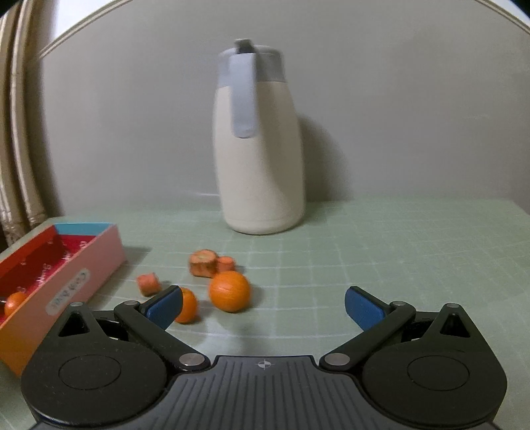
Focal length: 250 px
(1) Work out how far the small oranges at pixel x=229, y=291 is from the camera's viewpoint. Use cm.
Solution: 20.9 centimetres
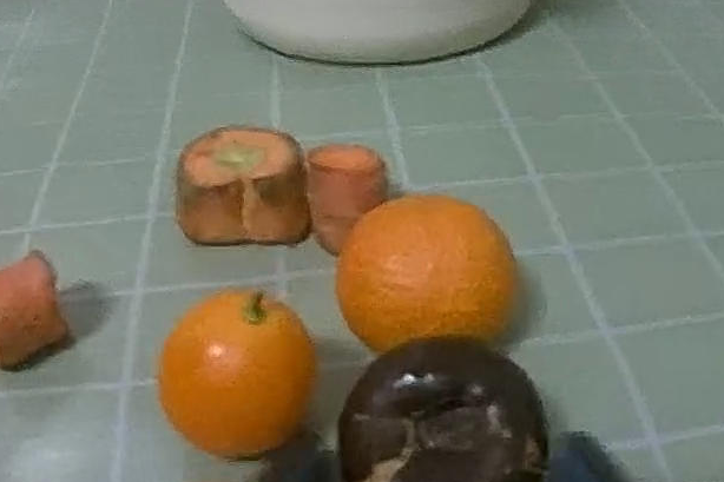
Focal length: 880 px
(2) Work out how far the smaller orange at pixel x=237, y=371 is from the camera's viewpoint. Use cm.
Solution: 15.7 centimetres
